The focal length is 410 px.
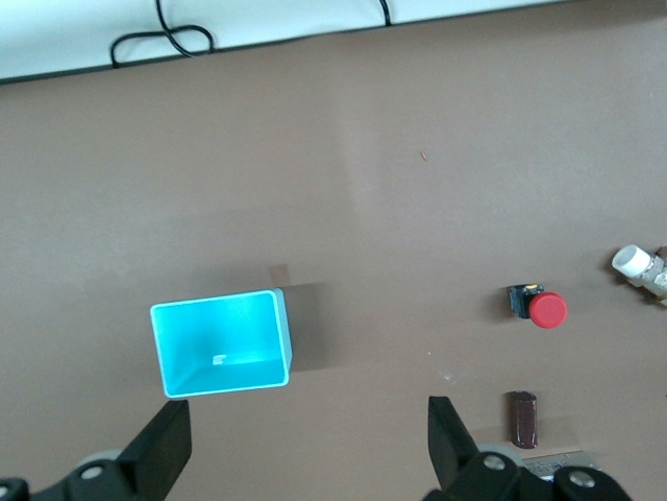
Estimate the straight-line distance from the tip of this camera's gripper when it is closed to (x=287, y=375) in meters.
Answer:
0.295

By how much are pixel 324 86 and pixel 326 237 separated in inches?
7.25

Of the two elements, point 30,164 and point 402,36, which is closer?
point 402,36

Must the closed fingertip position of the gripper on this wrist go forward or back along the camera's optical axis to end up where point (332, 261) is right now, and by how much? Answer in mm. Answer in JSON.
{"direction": "forward", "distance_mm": 341}

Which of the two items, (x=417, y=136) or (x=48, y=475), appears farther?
(x=48, y=475)

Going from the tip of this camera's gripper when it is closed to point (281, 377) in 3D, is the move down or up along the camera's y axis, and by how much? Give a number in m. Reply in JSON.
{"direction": "down", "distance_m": 0.077}

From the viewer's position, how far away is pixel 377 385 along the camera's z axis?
1.683 ft

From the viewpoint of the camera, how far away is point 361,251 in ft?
1.649

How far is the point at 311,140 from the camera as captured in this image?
49.6 centimetres

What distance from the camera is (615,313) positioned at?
1.609ft

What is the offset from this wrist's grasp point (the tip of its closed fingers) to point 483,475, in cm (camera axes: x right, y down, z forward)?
(4.7, -0.8, -6.5)

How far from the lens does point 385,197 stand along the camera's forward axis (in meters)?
0.496

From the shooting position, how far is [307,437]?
1.715ft

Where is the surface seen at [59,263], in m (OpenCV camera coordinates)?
(-0.363, 0.011, 0.525)

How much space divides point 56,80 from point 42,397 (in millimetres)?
415

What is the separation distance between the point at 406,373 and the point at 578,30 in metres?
0.458

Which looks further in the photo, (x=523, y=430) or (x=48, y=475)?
(x=48, y=475)

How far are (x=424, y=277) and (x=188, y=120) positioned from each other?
0.354 meters

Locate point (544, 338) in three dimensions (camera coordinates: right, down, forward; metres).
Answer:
(0.258, 0.104, 0.498)

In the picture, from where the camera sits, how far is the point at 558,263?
1.609 feet

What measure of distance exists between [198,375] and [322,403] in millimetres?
160

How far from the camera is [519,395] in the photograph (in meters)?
0.495

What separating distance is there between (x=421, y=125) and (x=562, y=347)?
32.3 cm

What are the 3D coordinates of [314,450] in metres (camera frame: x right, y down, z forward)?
(-0.029, 0.254, 0.523)

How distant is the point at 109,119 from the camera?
0.508m
